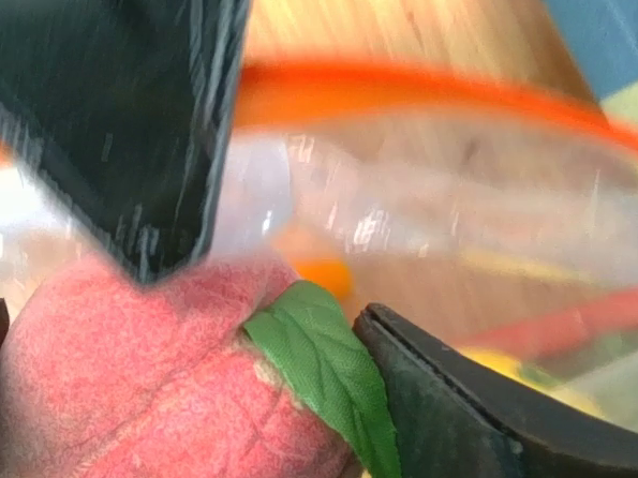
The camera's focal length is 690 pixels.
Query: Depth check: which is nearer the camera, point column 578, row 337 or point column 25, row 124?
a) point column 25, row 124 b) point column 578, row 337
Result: a
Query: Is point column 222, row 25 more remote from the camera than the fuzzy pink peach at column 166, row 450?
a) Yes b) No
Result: b
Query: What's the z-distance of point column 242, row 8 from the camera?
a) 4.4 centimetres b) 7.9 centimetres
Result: b
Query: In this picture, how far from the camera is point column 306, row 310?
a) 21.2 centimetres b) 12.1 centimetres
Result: b
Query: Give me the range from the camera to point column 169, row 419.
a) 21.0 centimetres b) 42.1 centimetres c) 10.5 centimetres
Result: c
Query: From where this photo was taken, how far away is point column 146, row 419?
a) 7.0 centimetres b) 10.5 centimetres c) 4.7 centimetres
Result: b
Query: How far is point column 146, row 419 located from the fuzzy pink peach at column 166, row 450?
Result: 0.6 centimetres
